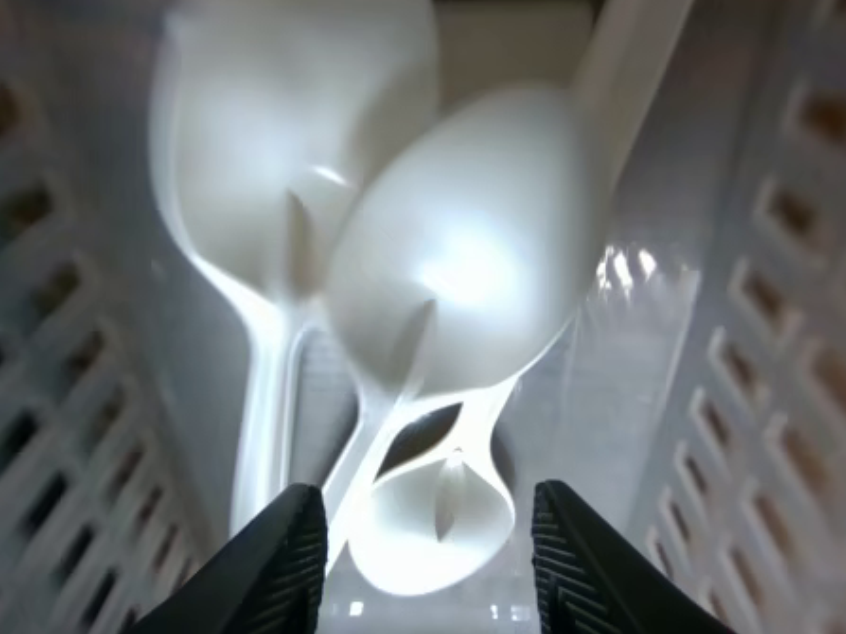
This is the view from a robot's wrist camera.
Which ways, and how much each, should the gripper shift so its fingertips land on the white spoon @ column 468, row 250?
right 0.8 centimetres, then up 4.0 centimetres, then forward 1.6 centimetres
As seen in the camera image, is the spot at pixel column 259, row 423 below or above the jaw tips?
above
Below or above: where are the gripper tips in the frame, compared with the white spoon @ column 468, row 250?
below
